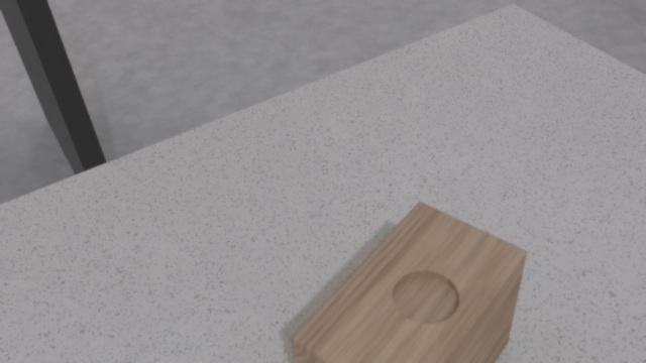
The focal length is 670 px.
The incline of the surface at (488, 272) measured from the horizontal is 0°.
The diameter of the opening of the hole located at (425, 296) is 2 cm.
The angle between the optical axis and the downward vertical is 48°.
